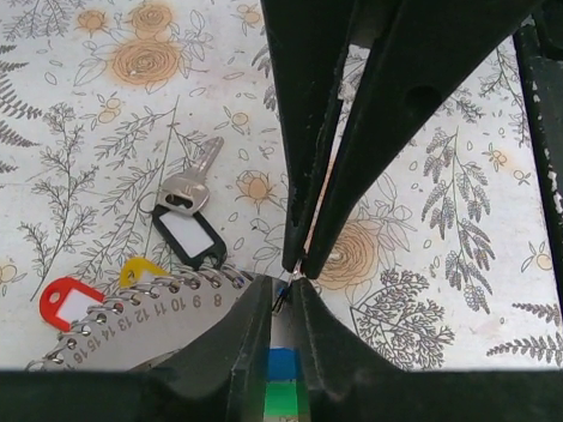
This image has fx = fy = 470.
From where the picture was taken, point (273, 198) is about 243 mm away.
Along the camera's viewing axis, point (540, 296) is 215 mm out.
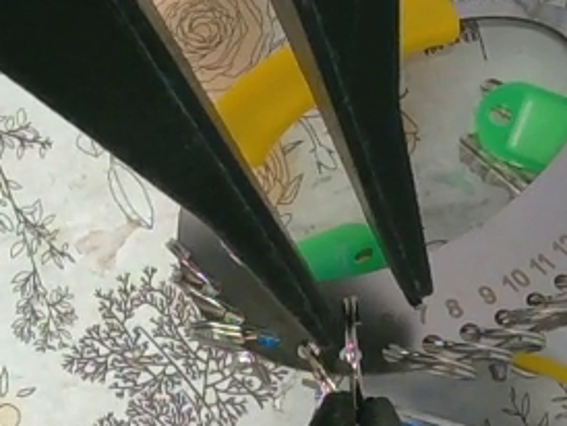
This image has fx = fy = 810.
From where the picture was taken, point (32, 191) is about 229 mm away.
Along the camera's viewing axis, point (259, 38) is 229 mm out.
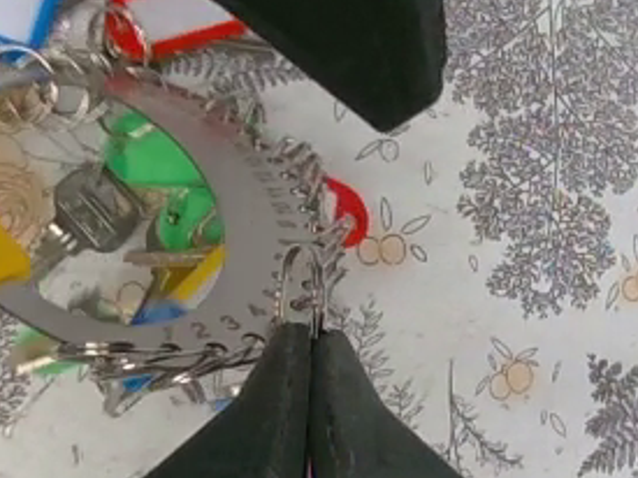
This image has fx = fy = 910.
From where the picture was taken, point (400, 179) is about 288 mm away.
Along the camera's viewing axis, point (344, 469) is 87 mm out.
